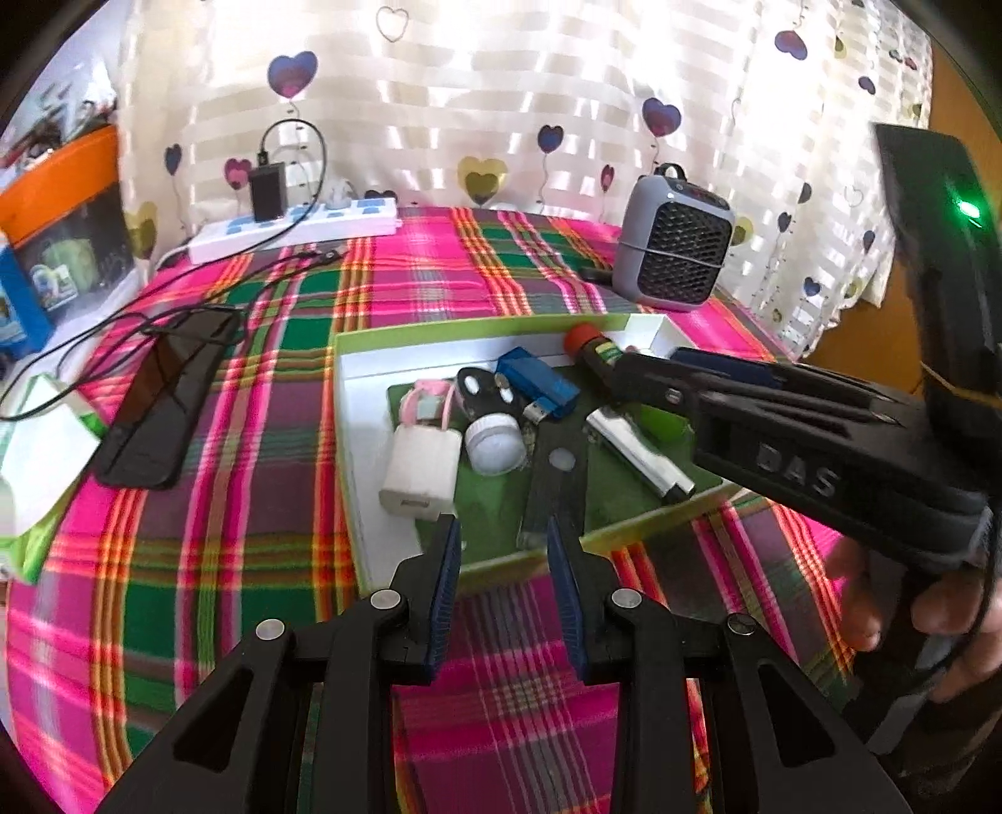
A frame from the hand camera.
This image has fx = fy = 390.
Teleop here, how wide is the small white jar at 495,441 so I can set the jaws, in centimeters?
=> 3 cm
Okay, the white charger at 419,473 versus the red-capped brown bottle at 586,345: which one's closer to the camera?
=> The white charger
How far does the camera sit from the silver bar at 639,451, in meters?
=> 0.21 m
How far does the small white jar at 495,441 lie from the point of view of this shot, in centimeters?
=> 18 cm
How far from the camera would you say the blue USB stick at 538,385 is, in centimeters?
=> 22 cm
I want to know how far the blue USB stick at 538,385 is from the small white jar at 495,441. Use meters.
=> 0.06 m
